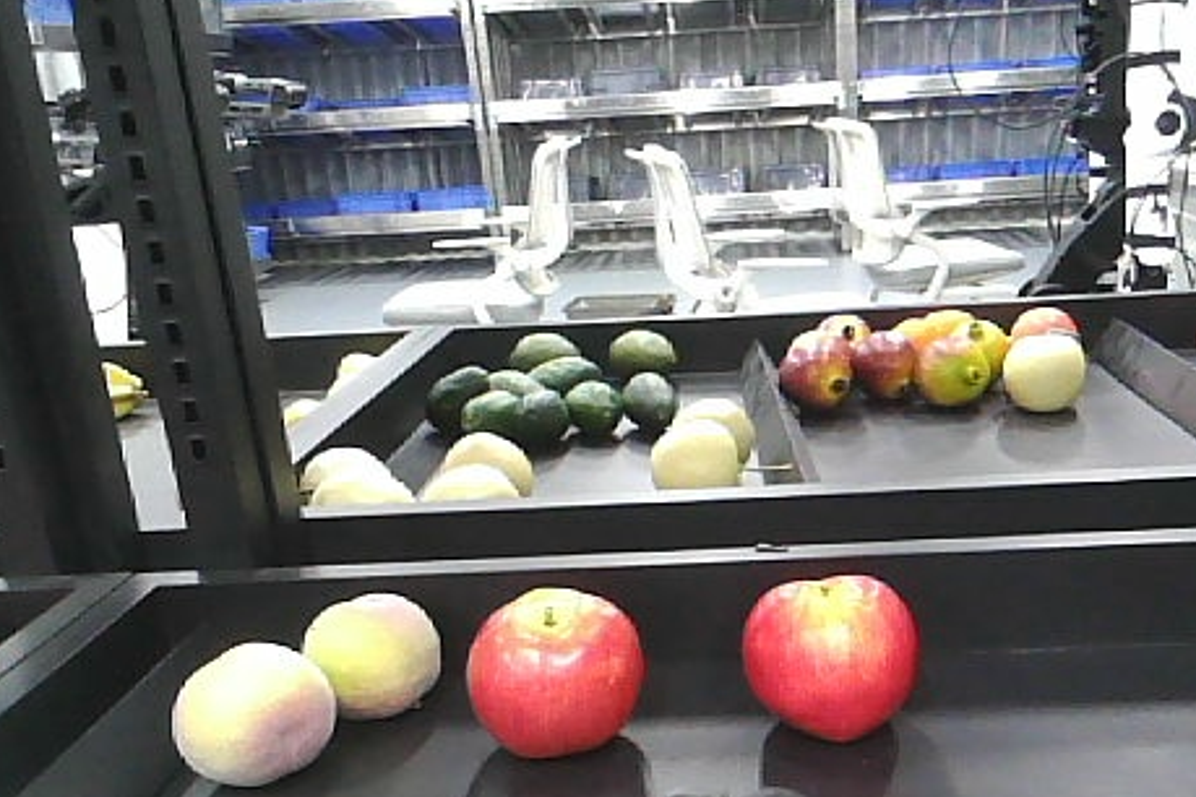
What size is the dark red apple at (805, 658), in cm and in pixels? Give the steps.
Actual size ≈ 9.7 cm
Opposite edges: (743, 658), (918, 658)
Size in pixels = 918 − 743 = 175 px
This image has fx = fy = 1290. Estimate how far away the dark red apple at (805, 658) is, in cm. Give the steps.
Depth = focal length × actual size / size in pixels = 1290 × 9.7 / 175 = 71.5 cm
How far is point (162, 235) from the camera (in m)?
0.779
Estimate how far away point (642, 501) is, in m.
0.911
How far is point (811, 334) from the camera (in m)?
1.433
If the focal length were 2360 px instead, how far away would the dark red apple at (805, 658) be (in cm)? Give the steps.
Depth = focal length × actual size / size in pixels = 2360 × 9.7 / 175 = 130.8 cm
